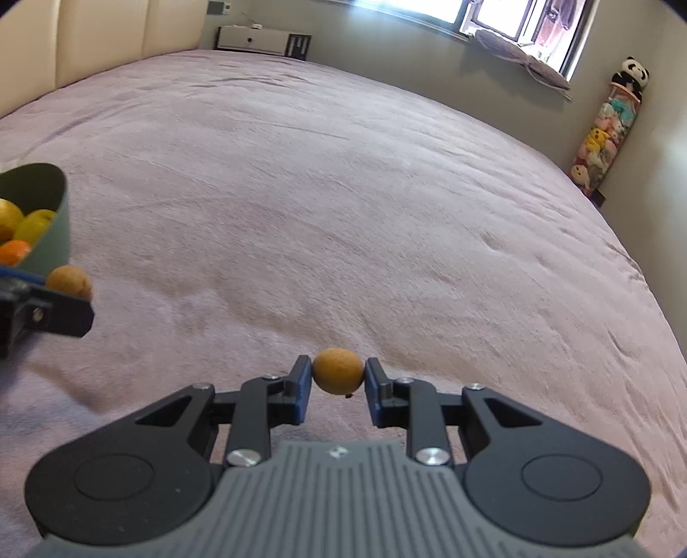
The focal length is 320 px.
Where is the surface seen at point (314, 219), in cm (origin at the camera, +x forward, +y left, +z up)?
(35.0, 2.7, 7.8)

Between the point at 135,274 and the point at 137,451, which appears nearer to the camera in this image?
the point at 137,451

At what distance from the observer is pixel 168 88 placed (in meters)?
0.63

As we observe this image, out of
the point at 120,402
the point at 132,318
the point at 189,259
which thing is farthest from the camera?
the point at 189,259

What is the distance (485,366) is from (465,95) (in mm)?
2101

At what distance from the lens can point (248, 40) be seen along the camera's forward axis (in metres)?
1.40

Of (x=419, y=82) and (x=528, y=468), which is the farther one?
(x=419, y=82)

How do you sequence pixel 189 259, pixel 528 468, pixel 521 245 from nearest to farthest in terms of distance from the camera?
pixel 528 468
pixel 189 259
pixel 521 245

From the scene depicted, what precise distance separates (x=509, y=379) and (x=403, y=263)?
6.24 inches

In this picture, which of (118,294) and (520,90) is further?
(520,90)

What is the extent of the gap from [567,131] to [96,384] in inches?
102.08

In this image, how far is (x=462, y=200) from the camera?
48.9cm

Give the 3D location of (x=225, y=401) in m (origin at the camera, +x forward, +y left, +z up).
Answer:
(0.086, 0.033, -0.033)

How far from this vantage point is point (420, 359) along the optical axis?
0.822 feet

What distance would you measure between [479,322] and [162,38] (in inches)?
63.23

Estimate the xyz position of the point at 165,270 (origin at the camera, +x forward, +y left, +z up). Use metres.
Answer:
(0.252, 0.150, 0.017)

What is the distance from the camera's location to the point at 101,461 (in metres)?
0.04

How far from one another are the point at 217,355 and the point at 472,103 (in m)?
2.21

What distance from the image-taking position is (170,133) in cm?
43.9

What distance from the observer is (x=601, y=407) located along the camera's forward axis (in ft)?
0.83

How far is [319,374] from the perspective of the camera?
137 mm

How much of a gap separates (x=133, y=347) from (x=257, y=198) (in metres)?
0.22

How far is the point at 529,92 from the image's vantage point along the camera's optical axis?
1571 millimetres
